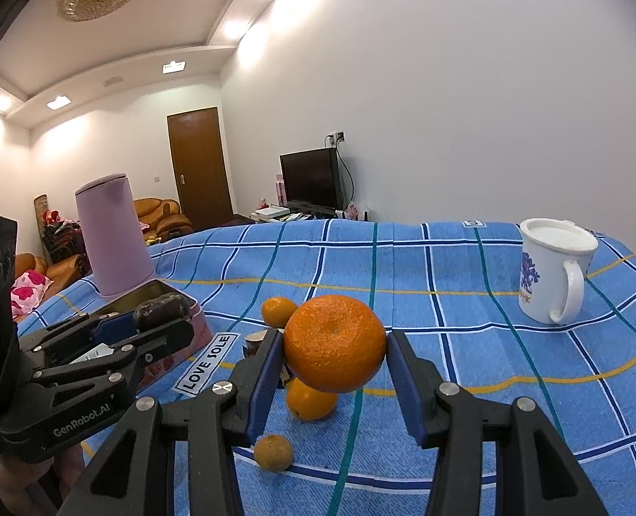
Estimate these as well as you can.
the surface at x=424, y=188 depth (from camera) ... 138.1 cm
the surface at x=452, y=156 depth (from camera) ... 117.2 cm
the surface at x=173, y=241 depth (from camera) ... 54.6 cm
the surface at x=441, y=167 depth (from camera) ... 124.4 cm
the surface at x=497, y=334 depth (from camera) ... 20.9 cm
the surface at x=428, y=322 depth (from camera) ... 25.9 cm
